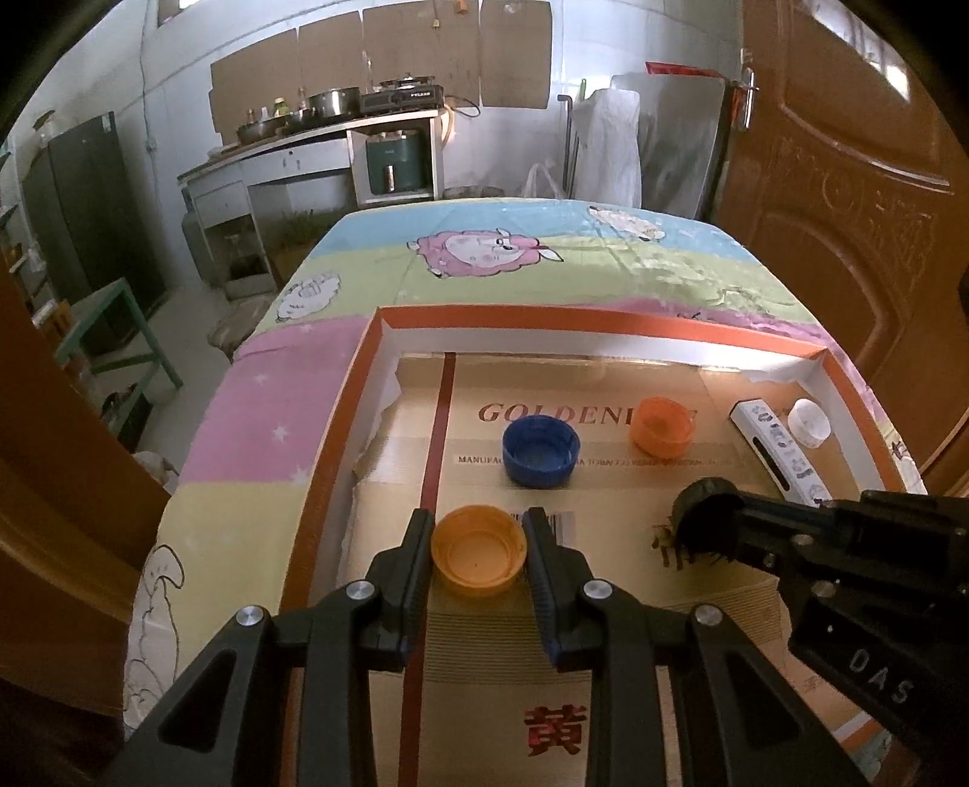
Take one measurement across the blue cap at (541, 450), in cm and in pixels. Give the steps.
Physical size: about 3.1 cm
Opposite edges: (541, 414), (541, 489)
Size in the image = 489 - 414 = 75 px
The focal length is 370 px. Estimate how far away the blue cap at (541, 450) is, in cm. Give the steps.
Distance = focal length * physical size / size in the image = 370 * 3.1 / 75 = 15.3 cm
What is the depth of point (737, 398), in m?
0.180
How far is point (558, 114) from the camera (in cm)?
133.0
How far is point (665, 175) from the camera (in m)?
1.075
